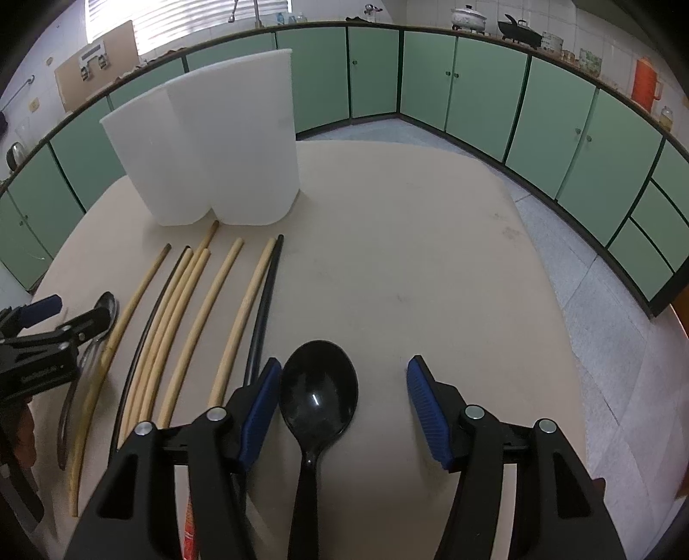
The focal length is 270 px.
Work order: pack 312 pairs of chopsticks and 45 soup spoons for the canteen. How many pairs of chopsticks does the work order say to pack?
312 pairs
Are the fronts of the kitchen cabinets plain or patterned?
plain
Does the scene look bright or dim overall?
bright, with window light
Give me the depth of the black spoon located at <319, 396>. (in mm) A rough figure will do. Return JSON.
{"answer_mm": 104}
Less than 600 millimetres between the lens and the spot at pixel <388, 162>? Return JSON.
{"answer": true}
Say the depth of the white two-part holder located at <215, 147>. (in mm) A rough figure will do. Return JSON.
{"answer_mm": 123}
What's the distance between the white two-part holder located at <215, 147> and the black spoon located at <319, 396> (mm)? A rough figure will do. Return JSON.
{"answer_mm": 144}
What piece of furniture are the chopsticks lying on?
table
